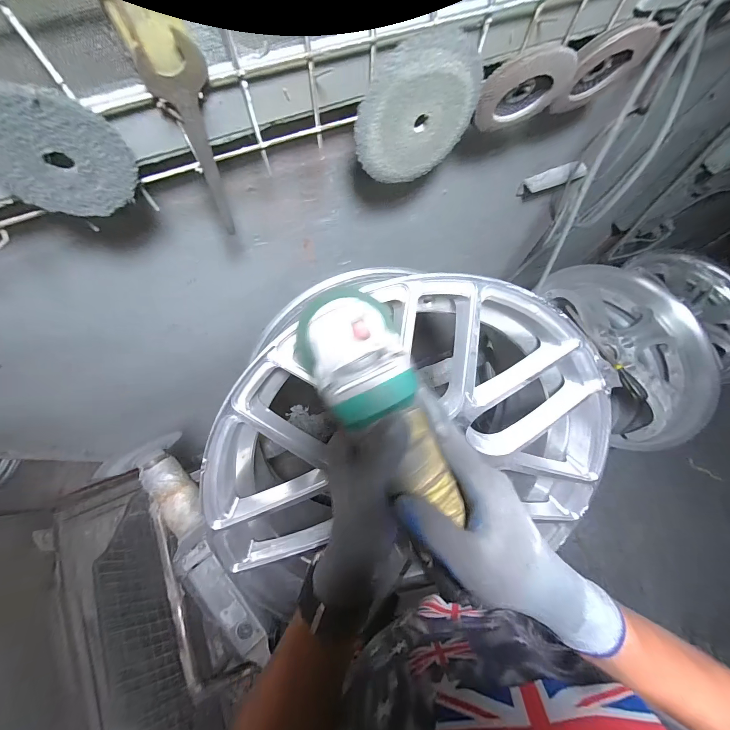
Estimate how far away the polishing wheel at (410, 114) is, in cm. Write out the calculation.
Edges: (452, 27), (384, 183)
Real size ≈ 16.5 cm
Apparent size = √((452 − 384)² + (183 − 27)²) = 170 px
Focal length ≈ 310 px
Depth = focal length × real size ÷ apparent size = 310 × 16.5 ÷ 170 = 30.1 cm
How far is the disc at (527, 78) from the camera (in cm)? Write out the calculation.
Edges: (473, 121), (577, 58)
Real size ≈ 12.4 cm
Apparent size = √((577 − 473)² + (121 − 58)²) = 122 px
Depth = focal length × real size ÷ apparent size = 310 × 12.4 ÷ 122 = 31.5 cm
